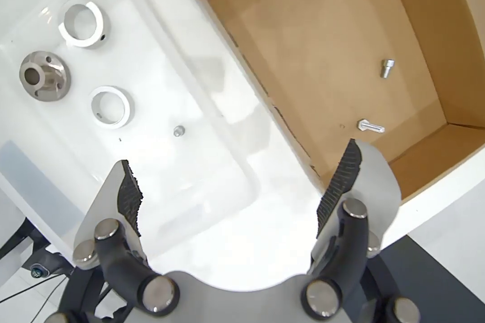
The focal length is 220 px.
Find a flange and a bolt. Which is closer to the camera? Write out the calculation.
Flange: at (46, 75), depth ≈ 22.6 cm
Bolt: at (178, 130), depth ≈ 26.9 cm
Comparison: 22.6 < 26.9
Closer to the camera: flange
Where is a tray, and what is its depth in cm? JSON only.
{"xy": [199, 175], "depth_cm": 28.9}
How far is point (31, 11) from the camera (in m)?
0.224
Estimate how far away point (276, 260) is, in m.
0.334
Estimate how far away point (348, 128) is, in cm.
27.9
